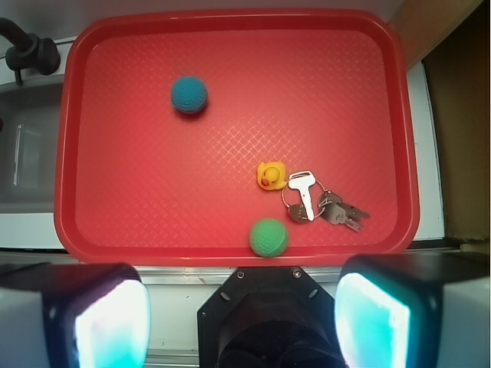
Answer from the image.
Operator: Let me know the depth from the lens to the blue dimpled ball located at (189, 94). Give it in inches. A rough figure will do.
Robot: 11 inches
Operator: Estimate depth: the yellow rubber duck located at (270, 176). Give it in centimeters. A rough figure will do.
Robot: 27 centimeters
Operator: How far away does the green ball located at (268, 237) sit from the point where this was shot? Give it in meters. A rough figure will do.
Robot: 0.26 meters
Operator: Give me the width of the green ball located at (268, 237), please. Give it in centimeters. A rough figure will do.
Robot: 4 centimeters
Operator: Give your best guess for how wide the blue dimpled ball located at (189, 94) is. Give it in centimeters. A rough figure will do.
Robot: 4 centimeters
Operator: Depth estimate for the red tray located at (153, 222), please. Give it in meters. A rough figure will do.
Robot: 0.29 meters
